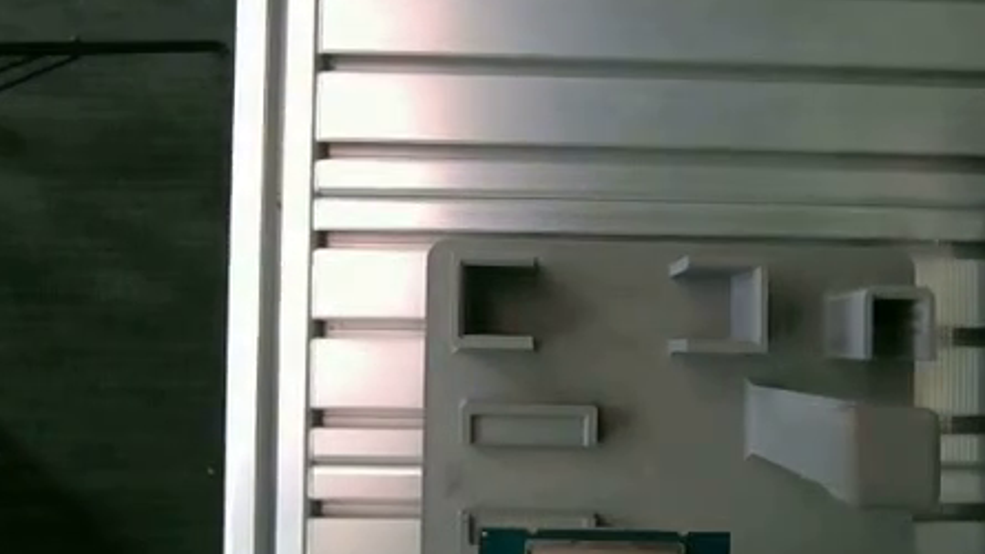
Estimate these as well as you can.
Quick one: is the grey plastic fixture block at (875, 322) under 21 mm wide?
nope
